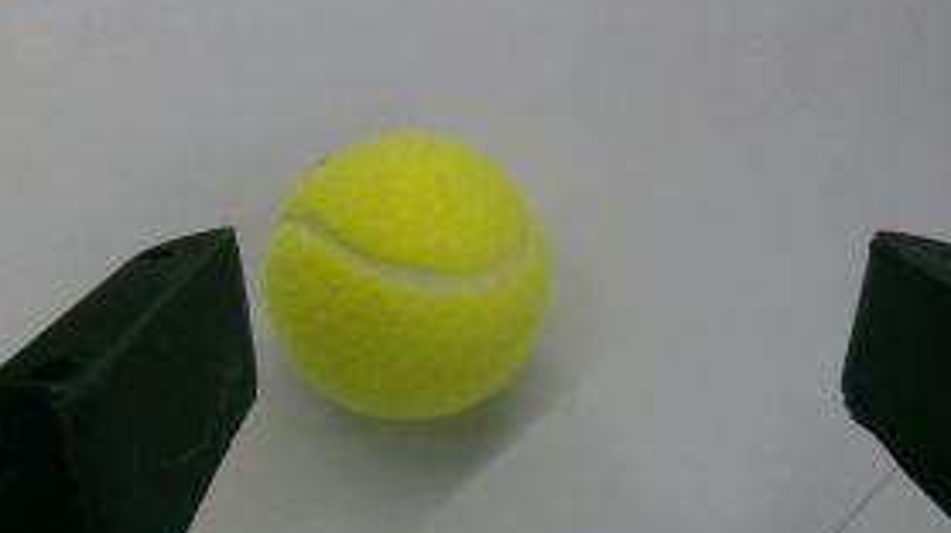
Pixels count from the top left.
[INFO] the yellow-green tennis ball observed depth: 5.8 inches
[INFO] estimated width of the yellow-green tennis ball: 2.4 inches
